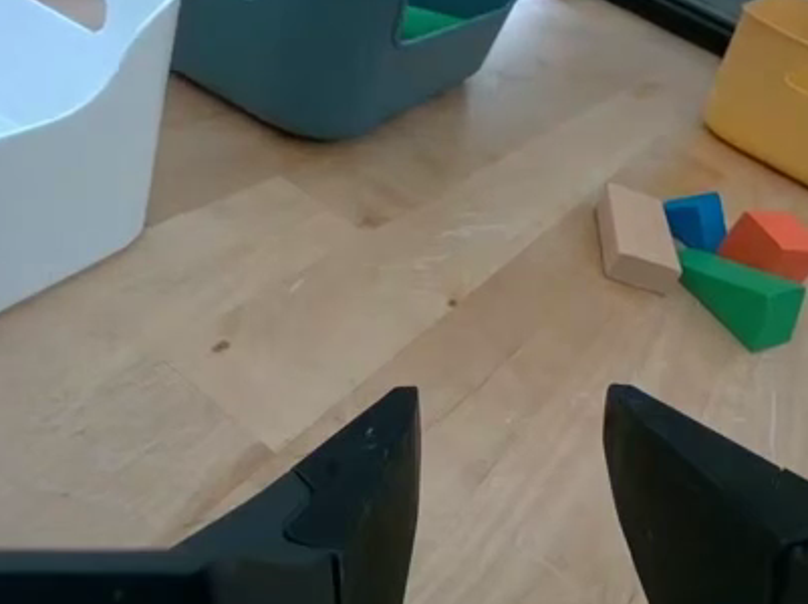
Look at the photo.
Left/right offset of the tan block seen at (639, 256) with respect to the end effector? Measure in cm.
7.0 centimeters right to line up with the tan block seen at (639, 256).
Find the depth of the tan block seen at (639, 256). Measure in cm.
Roughly 27.3 centimeters.
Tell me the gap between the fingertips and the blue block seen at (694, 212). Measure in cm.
Estimated at 24.4 centimeters.
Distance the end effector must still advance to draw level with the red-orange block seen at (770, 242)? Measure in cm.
Roughly 18.8 centimeters.
